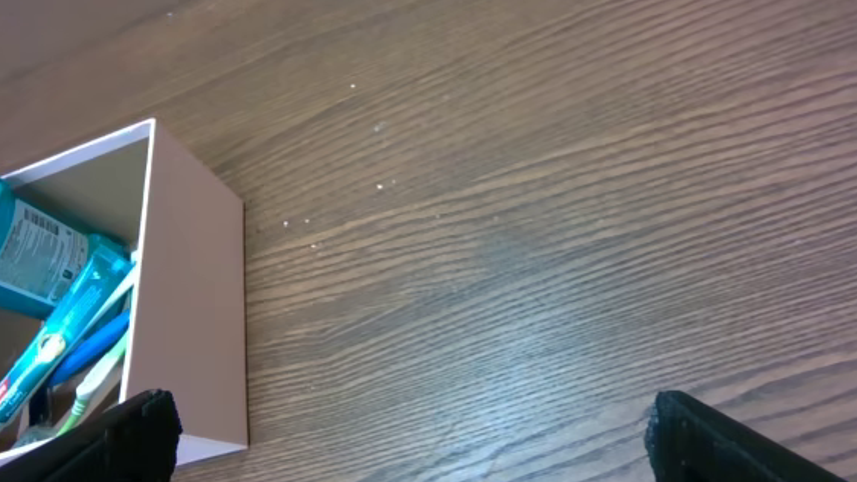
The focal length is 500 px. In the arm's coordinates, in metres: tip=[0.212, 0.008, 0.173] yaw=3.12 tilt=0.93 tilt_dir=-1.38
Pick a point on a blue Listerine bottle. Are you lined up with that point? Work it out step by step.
Blue Listerine bottle: at (5, 255)
Spot straight below the gripper: (501, 465)
Gap right in the image ~ -0.282 m
Gap up in the image ~ 0.112 m
Image right, in the arm's axes = (cos(yaw), sin(yaw)) = (cos(3.12), sin(3.12)) = (-1.000, 0.022)
Image up, in the arm's axes = (-sin(yaw), cos(yaw)) = (-0.022, -1.000)
Move = gap right * image right + gap up * image up = -0.282 * (-1.000, 0.022) + 0.112 * (-0.022, -1.000) = (0.280, -0.118) m
Goal = tip + move = (0.212, 0.008) + (0.280, -0.118) = (0.492, -0.110) m
Distance to move = sqrt(0.280**2 + (-0.118)**2) = 0.304 m
Lined up (within 0.02 m)? 0.304 >= 0.02, so no
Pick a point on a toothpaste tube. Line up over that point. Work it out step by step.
Toothpaste tube: at (99, 285)
Spot straight below the gripper: (501, 465)
Gap right in the image ~ -0.255 m
Gap up in the image ~ 0.108 m
Image right, in the arm's axes = (cos(yaw), sin(yaw)) = (cos(3.12), sin(3.12)) = (-1.000, 0.022)
Image up, in the arm's axes = (-sin(yaw), cos(yaw)) = (-0.022, -1.000)
Move = gap right * image right + gap up * image up = -0.255 * (-1.000, 0.022) + 0.108 * (-0.022, -1.000) = (0.253, -0.114) m
Goal = tip + move = (0.212, 0.008) + (0.253, -0.114) = (0.465, -0.106) m
Distance to move = sqrt(0.253**2 + (-0.114)**2) = 0.277 m
Lined up to begin with (within 0.02 m)? 0.277 >= 0.02, so no
